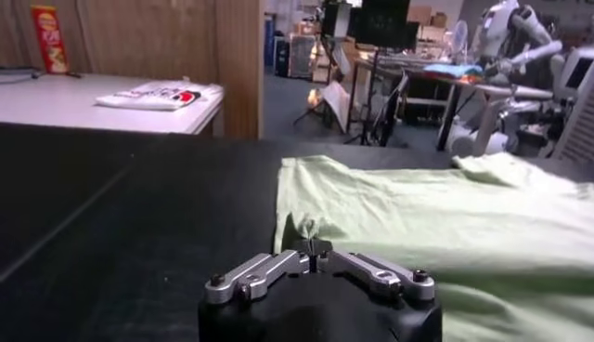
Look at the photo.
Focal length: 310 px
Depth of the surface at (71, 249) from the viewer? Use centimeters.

Maybe 29.2 centimeters.

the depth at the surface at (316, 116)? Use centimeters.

Depth: 381.6 centimeters.

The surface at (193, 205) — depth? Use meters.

Depth: 0.379 meters.

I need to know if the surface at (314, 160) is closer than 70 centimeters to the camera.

Yes.

